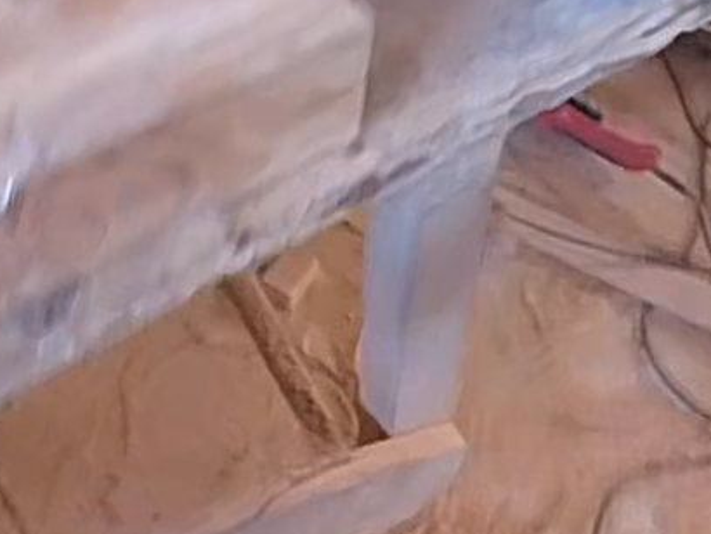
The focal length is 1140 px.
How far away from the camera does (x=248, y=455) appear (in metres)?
1.160

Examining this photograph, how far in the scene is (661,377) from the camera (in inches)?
49.51

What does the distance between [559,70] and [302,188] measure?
0.496ft

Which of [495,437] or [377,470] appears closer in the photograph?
[377,470]

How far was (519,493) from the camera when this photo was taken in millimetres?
1175

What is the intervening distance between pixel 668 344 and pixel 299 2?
3.009 ft

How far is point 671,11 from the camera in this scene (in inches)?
23.64

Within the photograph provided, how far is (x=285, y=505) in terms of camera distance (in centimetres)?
78.4

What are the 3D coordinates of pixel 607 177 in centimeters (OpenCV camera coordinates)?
(30.0, -10.8, 137.2)

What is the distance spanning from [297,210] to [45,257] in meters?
0.120

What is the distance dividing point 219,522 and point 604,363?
62.8 centimetres

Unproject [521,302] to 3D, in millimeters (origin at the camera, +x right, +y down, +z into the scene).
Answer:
(180, 37, 1268)

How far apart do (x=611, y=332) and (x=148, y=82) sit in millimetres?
926

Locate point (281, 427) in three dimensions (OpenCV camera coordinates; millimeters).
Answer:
(-75, 159, 1168)

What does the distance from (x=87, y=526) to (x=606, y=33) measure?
76.9 centimetres

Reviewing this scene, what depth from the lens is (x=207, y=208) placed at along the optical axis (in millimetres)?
494

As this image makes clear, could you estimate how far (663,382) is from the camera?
1.256m

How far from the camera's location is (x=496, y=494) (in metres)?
1.170

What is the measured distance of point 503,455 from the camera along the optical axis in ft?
3.894
